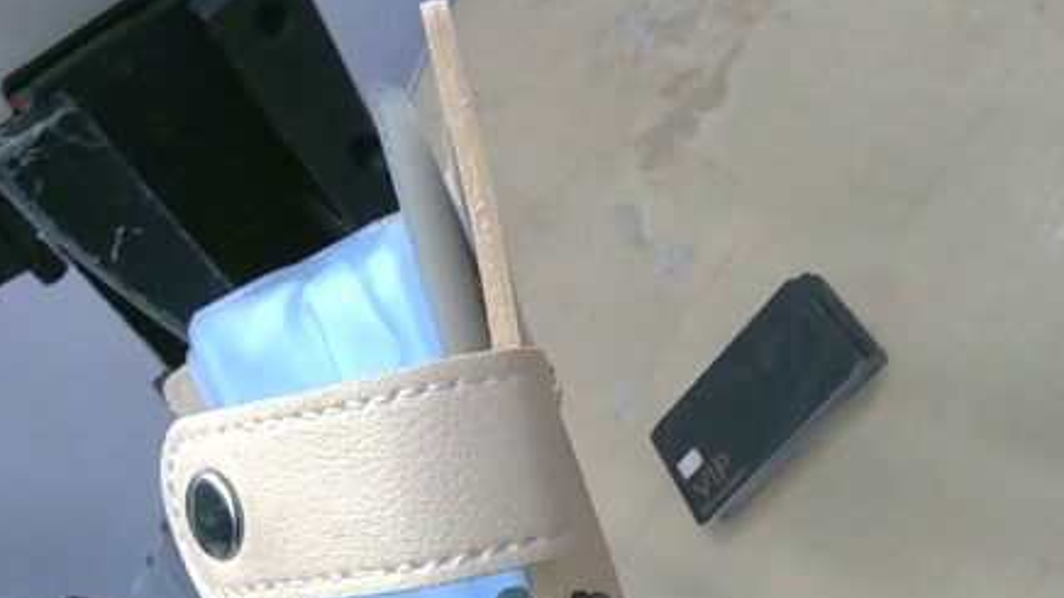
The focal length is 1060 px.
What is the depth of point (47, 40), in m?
0.210
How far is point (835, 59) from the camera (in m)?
0.442
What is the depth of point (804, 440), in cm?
39.4
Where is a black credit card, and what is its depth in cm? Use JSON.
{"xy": [804, 357], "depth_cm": 39.8}
